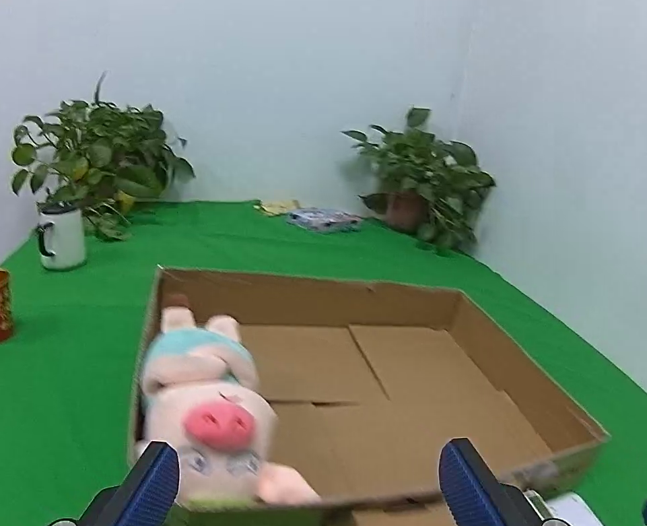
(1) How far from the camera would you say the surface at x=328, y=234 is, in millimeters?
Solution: 1086 mm
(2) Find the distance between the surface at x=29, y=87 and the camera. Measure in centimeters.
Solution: 95.0 cm
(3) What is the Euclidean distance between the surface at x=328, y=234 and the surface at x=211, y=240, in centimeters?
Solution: 31.9 cm
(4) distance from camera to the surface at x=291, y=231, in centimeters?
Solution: 106.4 cm
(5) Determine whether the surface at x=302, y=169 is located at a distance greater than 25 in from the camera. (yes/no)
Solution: Yes
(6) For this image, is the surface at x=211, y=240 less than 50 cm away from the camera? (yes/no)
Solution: No
